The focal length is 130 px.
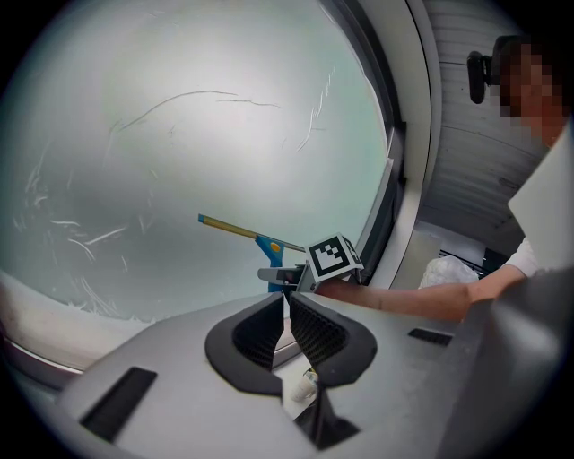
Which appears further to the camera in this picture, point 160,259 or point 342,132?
point 342,132

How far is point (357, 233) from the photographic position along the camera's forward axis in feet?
2.675

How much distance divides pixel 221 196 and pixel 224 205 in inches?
0.74

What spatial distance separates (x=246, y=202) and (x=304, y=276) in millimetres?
185

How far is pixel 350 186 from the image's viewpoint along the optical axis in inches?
21.91

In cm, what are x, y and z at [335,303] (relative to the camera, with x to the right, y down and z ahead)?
(3.5, 5.2, 8.3)

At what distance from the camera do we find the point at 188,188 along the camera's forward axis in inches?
7.71

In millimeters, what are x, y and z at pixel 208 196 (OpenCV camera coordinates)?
(-136, -54, 223)

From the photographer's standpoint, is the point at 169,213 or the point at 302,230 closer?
the point at 169,213

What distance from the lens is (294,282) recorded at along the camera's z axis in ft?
0.764

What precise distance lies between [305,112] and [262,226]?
0.319 m

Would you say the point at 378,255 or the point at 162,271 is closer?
the point at 162,271

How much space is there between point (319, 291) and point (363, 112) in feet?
2.545

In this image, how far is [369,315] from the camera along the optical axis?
6.3 cm

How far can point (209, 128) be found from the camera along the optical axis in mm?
183

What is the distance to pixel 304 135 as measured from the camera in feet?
1.035

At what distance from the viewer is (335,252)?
8.00 inches

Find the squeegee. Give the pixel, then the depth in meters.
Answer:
(261, 244), 0.303 meters
